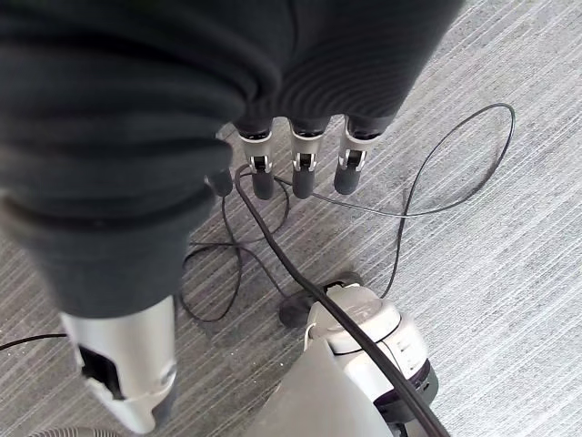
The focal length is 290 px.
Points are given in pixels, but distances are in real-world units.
Compute the norm of the vector from the spot at (576, 238) to the spot at (505, 62).
approximately 359 mm
Which of the two, the spot at (116, 257) or the spot at (505, 62), is further from the camera?
the spot at (505, 62)
Please verify whether the lens is less than 300 mm from the spot at (576, 238). Return a boolean.
false
What is the distance between the camera and the spot at (322, 396)?
approximately 228 mm
Kindly provide the distance between the spot at (322, 396) and the spot at (578, 201).
approximately 651 mm
How far from the camera would you say the spot at (506, 383) is?
approximately 563 mm
Report the depth value at the spot at (578, 201).
approximately 538 mm
